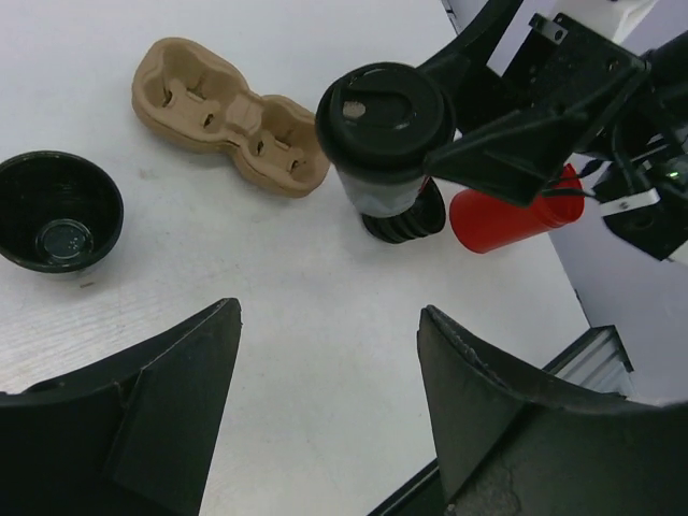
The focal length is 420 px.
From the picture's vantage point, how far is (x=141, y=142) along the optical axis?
454 mm

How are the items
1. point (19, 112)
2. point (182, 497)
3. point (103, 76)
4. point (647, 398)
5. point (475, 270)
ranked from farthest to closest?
point (647, 398) > point (475, 270) > point (103, 76) > point (19, 112) > point (182, 497)

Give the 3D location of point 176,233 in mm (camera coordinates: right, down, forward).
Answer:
(-176, -31, 449)

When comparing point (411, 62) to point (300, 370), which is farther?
point (411, 62)

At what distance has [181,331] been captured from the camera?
0.11 meters

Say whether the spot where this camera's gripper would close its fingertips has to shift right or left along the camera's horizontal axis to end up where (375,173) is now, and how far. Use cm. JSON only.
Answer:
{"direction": "right", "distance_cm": 2.6}

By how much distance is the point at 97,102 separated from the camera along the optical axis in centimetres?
44.2

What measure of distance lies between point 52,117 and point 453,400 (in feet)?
1.58

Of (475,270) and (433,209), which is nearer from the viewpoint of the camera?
(433,209)

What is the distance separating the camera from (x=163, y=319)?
423mm

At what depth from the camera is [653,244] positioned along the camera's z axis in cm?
32.4

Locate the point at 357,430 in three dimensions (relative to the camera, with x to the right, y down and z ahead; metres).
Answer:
(0.018, 0.197, 0.494)

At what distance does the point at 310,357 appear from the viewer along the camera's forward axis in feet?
1.60

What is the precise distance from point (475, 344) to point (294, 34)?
0.61 metres

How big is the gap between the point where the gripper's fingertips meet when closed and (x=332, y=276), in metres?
0.38

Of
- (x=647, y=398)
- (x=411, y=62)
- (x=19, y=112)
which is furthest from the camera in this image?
(x=647, y=398)

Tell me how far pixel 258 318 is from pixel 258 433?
12.0cm

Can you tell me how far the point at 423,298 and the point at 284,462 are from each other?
27.9 cm

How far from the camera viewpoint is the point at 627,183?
0.31 meters

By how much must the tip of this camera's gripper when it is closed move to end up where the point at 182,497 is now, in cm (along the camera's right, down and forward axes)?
(-3.3, 3.8, -5.0)

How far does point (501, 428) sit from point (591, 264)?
84.1 centimetres

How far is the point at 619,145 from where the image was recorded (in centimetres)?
30.8

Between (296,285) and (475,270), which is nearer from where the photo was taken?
(296,285)

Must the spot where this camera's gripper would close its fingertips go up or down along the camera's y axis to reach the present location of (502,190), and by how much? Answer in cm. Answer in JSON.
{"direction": "up", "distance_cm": 6.4}

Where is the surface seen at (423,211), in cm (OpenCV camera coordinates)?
(10.5, -6.7, 54.9)

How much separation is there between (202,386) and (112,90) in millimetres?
456

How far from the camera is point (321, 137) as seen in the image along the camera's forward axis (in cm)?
26.9
